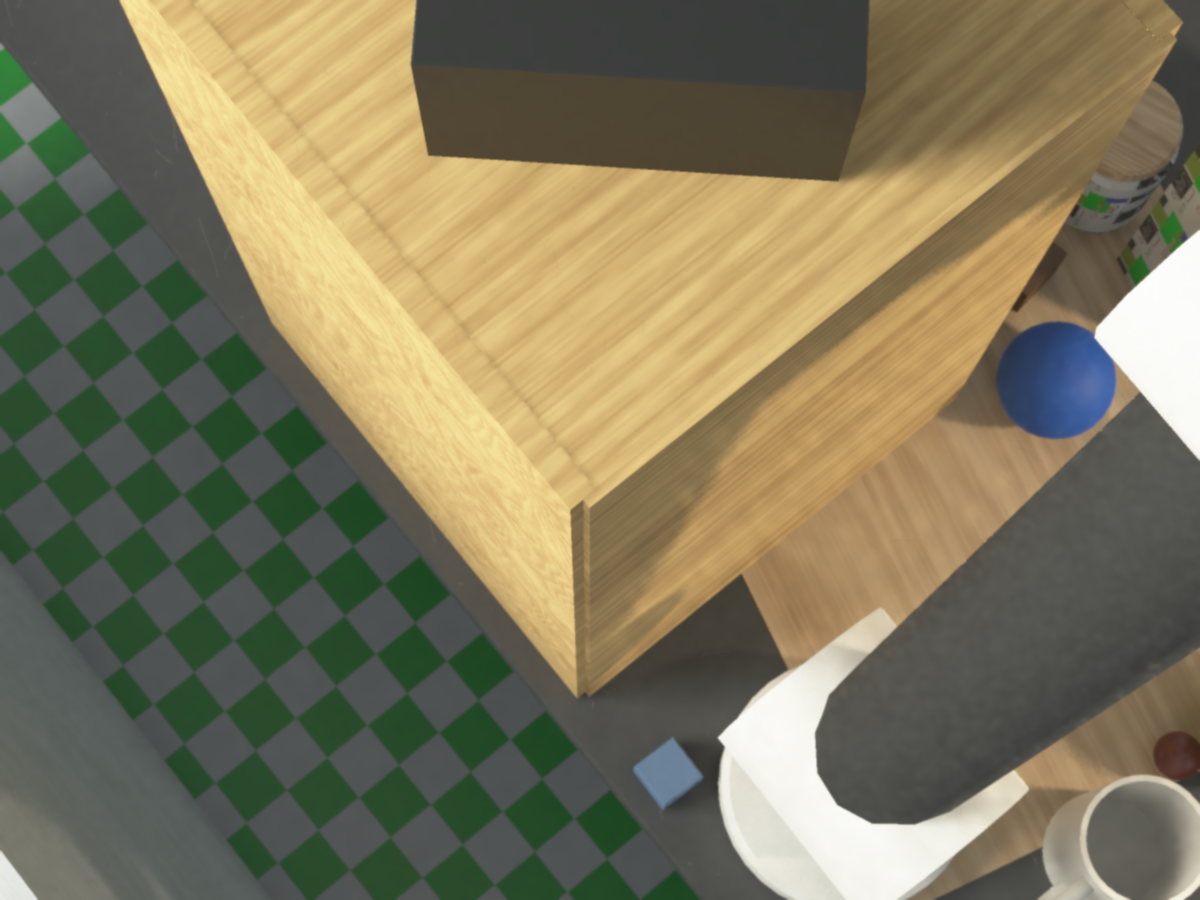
So how far away from us is the block near (x=668, y=773) in this picture? I need it in cm. A rough figure will do. Reply in plain English. 131 centimetres from the camera.
In the actual world, the ball near (x=1055, y=380) is how far from the block near (x=668, y=773)? I need it in cm. A rough figure will do. Reply in plain English. Roughly 30 centimetres in a straight line.
the point at (x=415, y=23) or the point at (x=912, y=594) nearer to camera
Reply in plain English. The point at (x=415, y=23), I think.
How much farther from the camera is the point at (x=155, y=500) than the point at (x=1074, y=438)? I need it in cm. A rough figure will do. Reply in plain English. Close to 75 centimetres.
